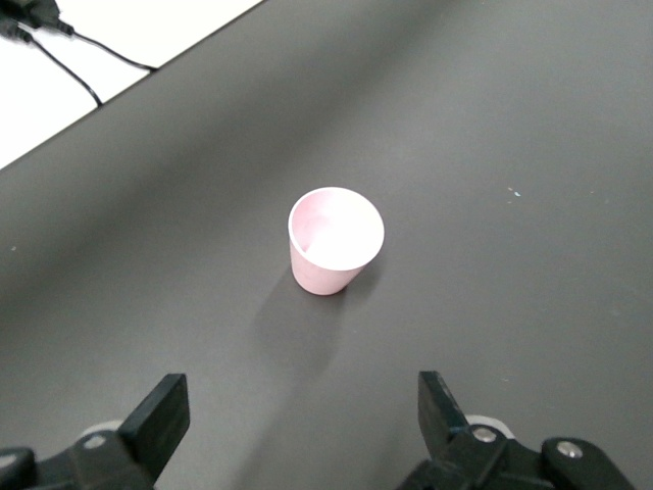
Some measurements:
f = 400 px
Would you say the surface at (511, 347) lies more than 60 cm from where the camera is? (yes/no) No
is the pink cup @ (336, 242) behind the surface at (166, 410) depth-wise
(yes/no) Yes
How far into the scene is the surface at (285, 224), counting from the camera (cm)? Roughly 40.0 cm from the viewpoint.
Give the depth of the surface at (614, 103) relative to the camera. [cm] 60.0 cm or so.
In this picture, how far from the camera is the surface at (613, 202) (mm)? I'd say 498 mm.
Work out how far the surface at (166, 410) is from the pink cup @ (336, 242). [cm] Roughly 25.5 cm in a straight line.
